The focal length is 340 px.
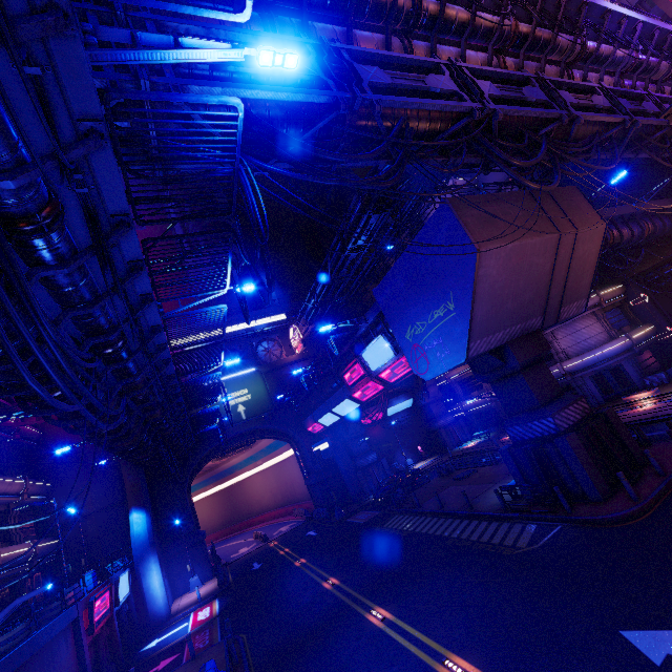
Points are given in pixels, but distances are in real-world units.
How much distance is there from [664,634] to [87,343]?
49.1 ft

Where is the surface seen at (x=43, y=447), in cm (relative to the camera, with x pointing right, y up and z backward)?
(-2657, -1016, -3053)

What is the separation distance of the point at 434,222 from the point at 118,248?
12023 millimetres

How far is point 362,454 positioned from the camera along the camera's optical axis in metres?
39.3

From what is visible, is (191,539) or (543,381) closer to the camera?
(543,381)

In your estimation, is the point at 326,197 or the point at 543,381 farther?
the point at 326,197

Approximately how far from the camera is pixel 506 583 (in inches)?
459

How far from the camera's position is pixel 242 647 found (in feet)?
50.1

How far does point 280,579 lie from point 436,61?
29.3 meters

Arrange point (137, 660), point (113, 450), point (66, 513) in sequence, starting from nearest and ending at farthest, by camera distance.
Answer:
point (113, 450)
point (137, 660)
point (66, 513)

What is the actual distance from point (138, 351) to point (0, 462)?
83.2ft

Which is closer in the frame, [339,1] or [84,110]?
[84,110]

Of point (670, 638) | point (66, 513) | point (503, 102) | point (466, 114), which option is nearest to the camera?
point (670, 638)

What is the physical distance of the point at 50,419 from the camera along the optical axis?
10406mm

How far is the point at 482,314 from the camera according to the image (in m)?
14.8

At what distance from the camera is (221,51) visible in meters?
5.36

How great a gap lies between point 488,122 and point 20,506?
98.4 feet

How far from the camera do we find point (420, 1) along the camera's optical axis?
35.6 ft

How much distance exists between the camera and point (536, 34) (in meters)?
13.7

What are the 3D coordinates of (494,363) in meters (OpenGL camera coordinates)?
(8.04, -1.42, -17.09)

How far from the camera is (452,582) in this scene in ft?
43.4

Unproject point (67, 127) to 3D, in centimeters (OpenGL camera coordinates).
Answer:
(-408, 317, -511)

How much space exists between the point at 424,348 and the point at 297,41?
13148 mm
